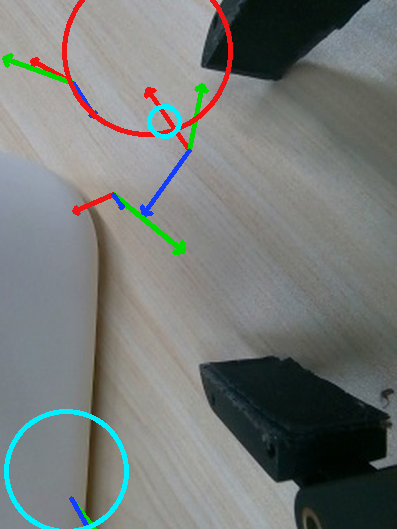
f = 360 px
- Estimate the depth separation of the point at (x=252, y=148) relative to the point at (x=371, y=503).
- I'd say 64 mm.
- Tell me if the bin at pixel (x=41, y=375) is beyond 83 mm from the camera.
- Yes.
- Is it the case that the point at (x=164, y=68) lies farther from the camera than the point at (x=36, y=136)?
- No.
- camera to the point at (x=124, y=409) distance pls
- Close to 141 mm.
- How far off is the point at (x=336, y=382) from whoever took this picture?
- It's roughly 106 mm from the lens.
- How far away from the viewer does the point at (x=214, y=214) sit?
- The point at (x=214, y=214) sits about 121 mm away.
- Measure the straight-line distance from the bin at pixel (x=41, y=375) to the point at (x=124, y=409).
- Around 34 mm, point to point.
